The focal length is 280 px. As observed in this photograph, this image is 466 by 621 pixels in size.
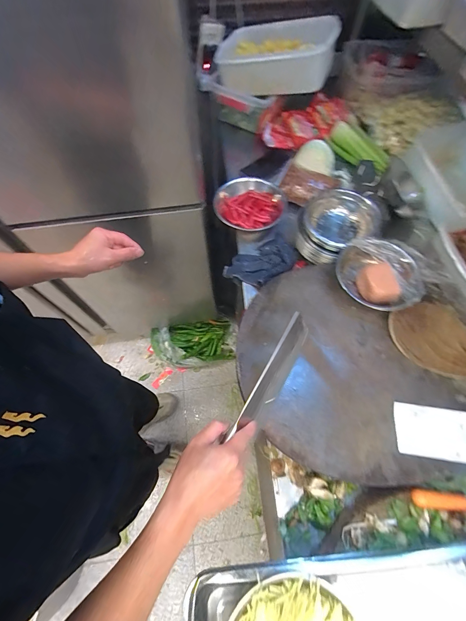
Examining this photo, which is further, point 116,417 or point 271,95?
point 271,95

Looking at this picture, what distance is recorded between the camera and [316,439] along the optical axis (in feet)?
1.566

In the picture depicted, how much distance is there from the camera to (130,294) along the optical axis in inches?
53.54

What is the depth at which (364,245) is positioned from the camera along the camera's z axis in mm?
606

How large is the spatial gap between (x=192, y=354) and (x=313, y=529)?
100.5 cm

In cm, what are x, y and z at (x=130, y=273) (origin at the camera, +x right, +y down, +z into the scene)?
(-48.6, -17.6, 132.8)

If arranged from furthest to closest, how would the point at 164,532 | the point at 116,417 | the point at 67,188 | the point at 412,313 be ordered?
1. the point at 67,188
2. the point at 412,313
3. the point at 116,417
4. the point at 164,532

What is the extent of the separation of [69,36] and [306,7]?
0.959 meters

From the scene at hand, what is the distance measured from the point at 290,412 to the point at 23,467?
380 millimetres

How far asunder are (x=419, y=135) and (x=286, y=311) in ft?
2.487

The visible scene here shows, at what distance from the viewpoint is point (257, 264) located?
0.704m

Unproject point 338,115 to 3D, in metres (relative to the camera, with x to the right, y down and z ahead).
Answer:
(0.351, -0.649, 0.936)

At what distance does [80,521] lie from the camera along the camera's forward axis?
31.8 cm

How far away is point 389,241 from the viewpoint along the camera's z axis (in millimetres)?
604

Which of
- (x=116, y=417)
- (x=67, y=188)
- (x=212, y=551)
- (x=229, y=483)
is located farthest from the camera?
(x=212, y=551)

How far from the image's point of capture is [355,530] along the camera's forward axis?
444 mm

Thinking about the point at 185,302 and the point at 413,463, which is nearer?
the point at 413,463

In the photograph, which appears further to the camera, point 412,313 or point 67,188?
point 67,188

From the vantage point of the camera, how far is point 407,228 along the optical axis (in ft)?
2.611

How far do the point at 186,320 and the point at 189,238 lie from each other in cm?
39.3

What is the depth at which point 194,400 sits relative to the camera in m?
1.379

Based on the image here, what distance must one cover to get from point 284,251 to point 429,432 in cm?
46.7

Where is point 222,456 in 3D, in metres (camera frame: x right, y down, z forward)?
(-0.013, 0.173, 0.334)
